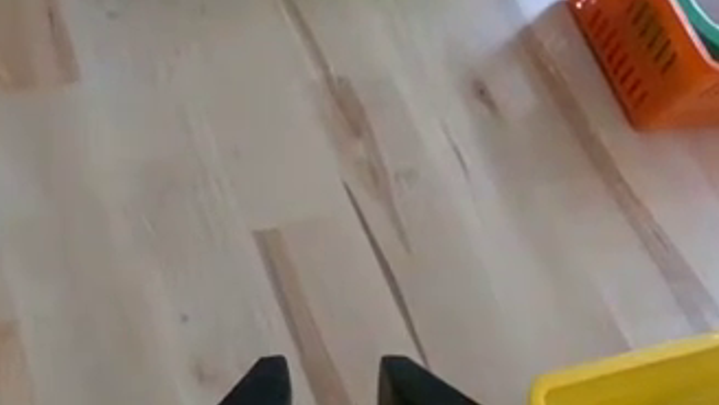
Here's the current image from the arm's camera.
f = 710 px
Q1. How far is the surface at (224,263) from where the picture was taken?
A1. Roughly 25.4 centimetres.

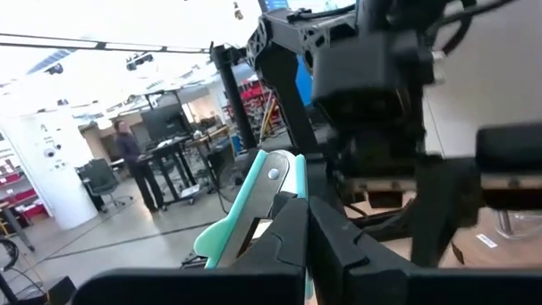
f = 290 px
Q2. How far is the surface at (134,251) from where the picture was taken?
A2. Roughly 330.3 centimetres.

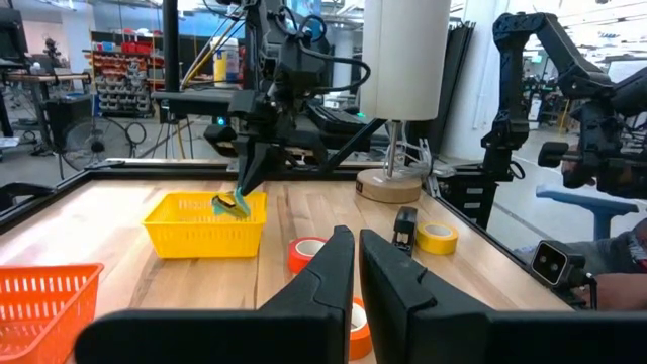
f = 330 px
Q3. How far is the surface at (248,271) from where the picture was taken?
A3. Roughly 43.0 centimetres.

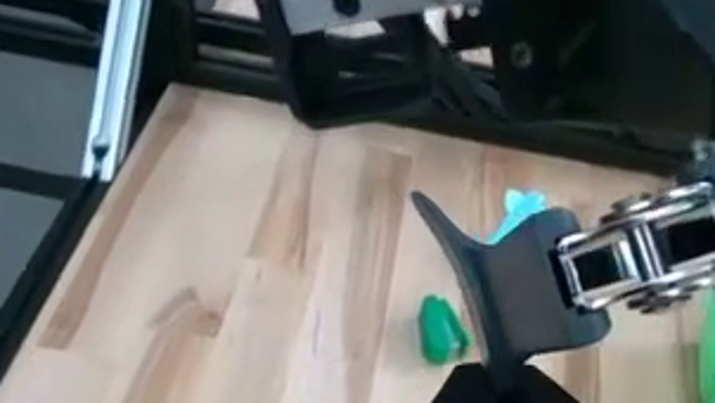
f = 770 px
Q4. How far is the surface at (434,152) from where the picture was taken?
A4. Roughly 56.4 centimetres.

